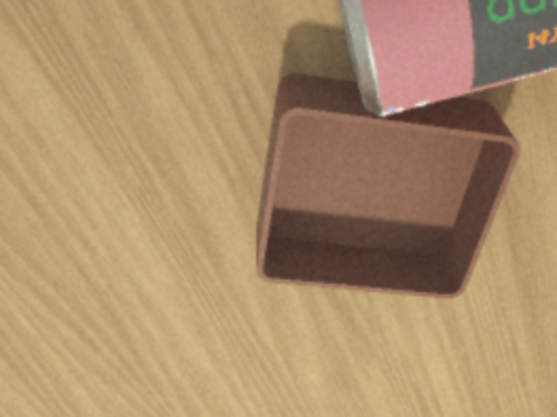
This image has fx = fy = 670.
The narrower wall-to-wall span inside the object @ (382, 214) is 8.2cm.
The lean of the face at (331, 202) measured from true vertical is 90 degrees.
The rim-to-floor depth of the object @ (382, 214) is 3.3cm.
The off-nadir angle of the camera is 33 degrees.
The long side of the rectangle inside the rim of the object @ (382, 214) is 9.5cm.
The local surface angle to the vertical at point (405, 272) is 0 degrees.
